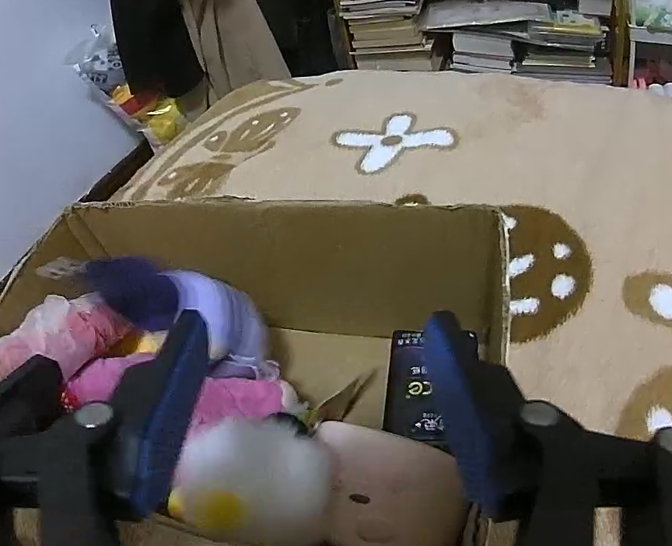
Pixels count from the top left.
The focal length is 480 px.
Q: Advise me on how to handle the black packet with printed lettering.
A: Grip it gently by its sides, without crushing it.
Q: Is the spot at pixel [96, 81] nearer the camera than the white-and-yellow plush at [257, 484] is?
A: No
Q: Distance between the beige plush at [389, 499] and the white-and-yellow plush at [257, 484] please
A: 2.1 inches
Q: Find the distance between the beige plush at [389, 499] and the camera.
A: 6.5 inches
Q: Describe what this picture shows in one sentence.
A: A gripper with two blue-padded fingers is over an open cardboard box of soft toys and a black packet, with a patterned tan blanket and stacks of books behind it.
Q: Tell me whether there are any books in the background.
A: Yes, there are stacks of them.
